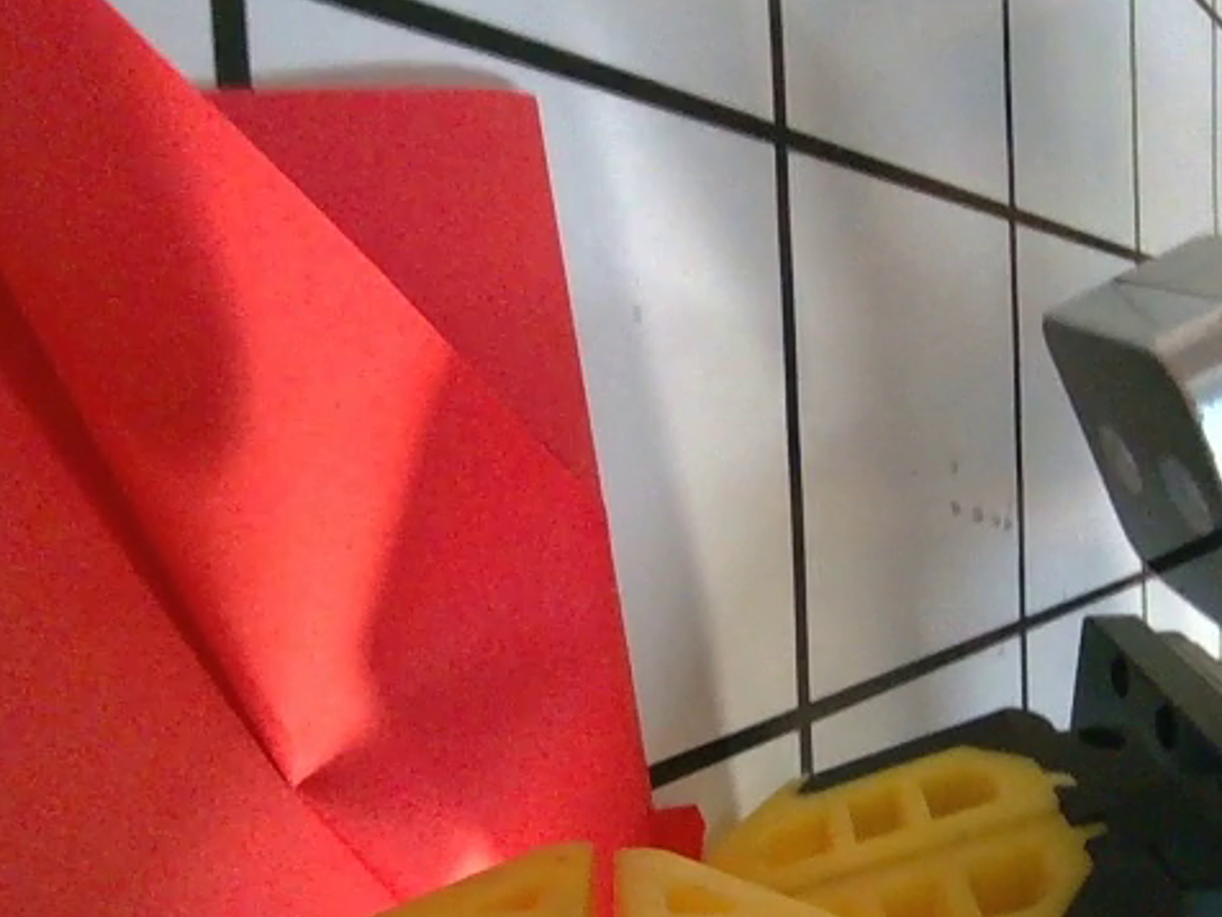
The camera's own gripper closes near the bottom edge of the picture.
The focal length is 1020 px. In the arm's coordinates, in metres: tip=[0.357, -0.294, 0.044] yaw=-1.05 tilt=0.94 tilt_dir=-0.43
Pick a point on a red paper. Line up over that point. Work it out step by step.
Red paper: at (183, 463)
Spot straight below the gripper: (397, 835)
Error right in the picture ≈ -0.026 m
Error up in the picture ≈ 0.040 m
Picture right, in the arm's axes = (cos(yaw), sin(yaw)) = (cos(-1.05), sin(-1.05)) = (0.498, -0.867)
Picture up, in the arm's axes = (-sin(yaw), cos(yaw)) = (0.867, 0.498)
Move = error right × picture right + error up × picture up = -0.026 × (0.498, -0.867) + 0.040 × (0.867, 0.498) = (0.022, 0.042) m
Goal = tip + move = (0.357, -0.294) + (0.022, 0.042) = (0.379, -0.252) m
Length of the move = √(0.022² + 0.042²) = 0.047 m
Lined up to begin with (within 0.02 m)? 0.047 ≥ 0.02, so no
